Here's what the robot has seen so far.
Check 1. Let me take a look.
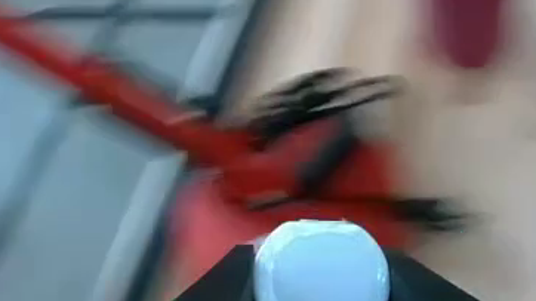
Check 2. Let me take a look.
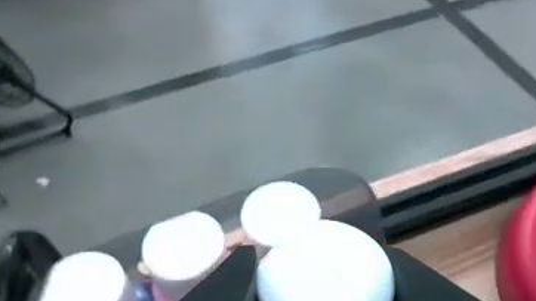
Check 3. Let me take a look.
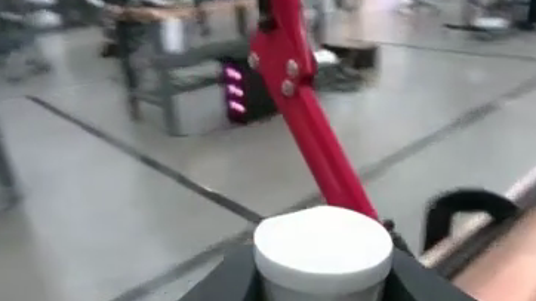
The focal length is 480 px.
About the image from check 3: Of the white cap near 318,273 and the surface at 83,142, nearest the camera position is the white cap near 318,273.
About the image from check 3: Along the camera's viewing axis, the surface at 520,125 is 3.061 m out.
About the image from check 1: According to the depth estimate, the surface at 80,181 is 1.663 m from the camera.
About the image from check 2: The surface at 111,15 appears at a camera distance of 2.133 m.
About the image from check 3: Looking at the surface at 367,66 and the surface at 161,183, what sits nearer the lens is the surface at 161,183.
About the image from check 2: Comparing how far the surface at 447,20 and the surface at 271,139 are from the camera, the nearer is the surface at 271,139.
